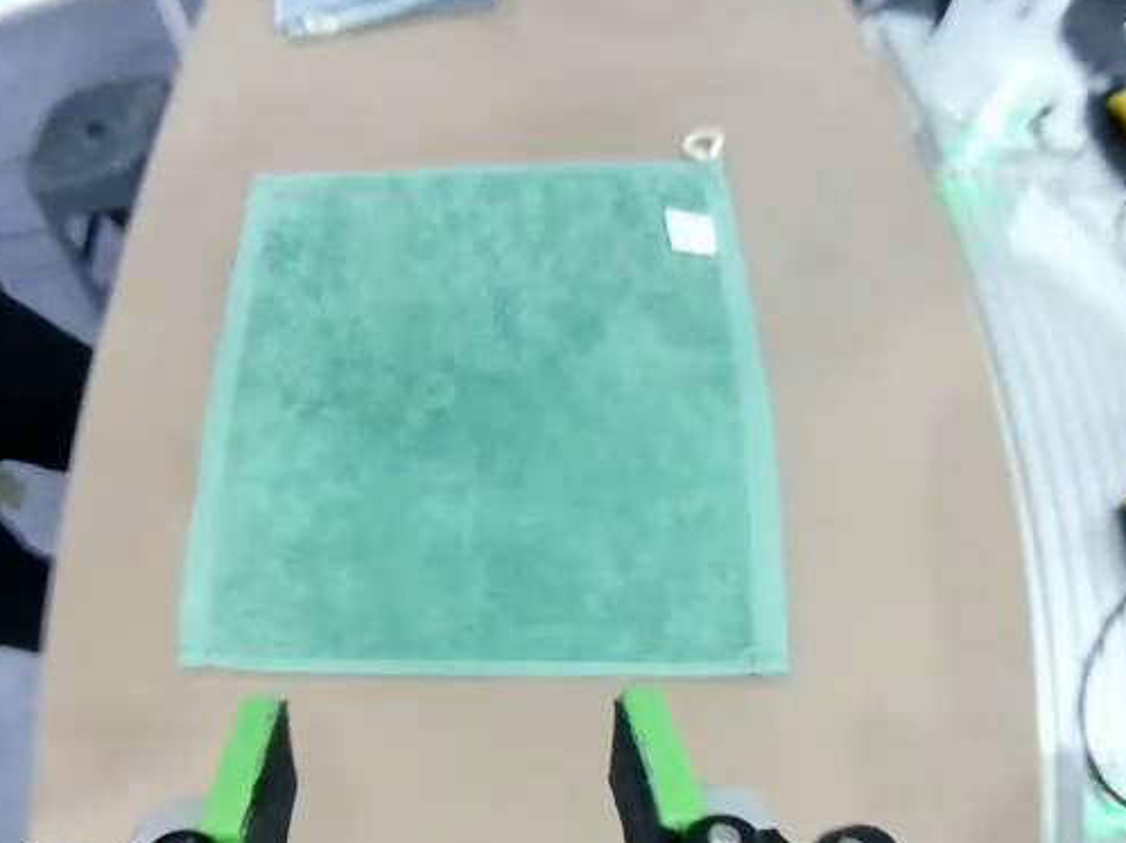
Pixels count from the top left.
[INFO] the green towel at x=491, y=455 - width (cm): 34.0
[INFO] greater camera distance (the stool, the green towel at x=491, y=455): stool
